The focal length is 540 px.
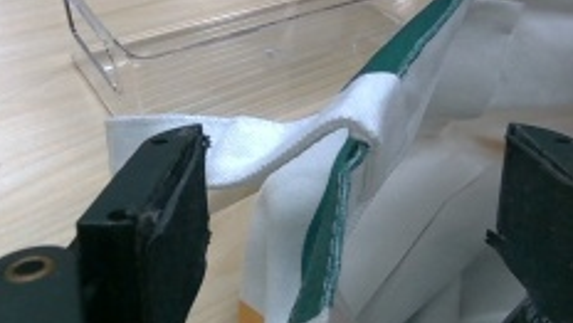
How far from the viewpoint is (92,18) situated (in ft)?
0.943

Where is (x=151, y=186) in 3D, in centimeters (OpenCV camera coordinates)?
(-1.9, 0.3, 7.8)

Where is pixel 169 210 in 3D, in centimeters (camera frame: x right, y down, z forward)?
(-1.7, 0.7, 7.7)

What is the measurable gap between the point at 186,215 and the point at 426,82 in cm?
9.7

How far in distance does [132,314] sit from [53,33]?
1.280 ft

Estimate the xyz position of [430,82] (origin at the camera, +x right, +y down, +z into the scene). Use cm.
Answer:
(4.5, -2.5, 16.3)

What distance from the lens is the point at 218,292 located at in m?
0.246

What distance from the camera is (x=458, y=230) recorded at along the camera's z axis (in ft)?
0.884

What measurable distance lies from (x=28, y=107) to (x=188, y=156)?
287 mm

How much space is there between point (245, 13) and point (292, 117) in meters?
0.147

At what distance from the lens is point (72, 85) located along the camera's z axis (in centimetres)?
35.7

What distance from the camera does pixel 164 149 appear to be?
9.0 cm

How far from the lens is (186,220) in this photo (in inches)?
3.38

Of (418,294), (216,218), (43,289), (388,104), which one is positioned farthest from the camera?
(216,218)

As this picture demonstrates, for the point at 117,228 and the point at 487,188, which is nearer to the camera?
the point at 117,228

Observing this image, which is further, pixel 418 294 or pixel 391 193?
pixel 391 193

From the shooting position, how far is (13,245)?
25.8 cm

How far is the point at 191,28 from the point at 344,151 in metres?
0.331

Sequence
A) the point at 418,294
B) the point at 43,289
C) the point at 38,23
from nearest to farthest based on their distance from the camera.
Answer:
the point at 43,289, the point at 418,294, the point at 38,23

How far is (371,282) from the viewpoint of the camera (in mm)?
248

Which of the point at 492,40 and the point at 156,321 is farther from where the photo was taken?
the point at 492,40

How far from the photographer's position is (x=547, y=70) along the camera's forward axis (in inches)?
10.08

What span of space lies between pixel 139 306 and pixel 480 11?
21.1cm
